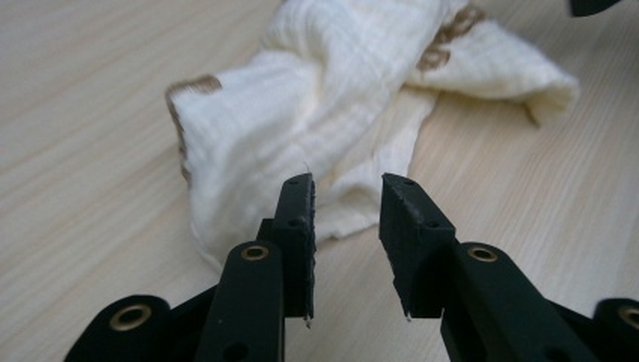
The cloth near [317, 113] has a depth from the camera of 14.2 cm.
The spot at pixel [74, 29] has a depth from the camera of 22.9 cm.
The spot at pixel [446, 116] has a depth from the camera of 19.5 cm.
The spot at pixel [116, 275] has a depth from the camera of 14.3 cm.
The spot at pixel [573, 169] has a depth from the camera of 17.7 cm.
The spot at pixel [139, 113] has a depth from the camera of 19.1 cm.
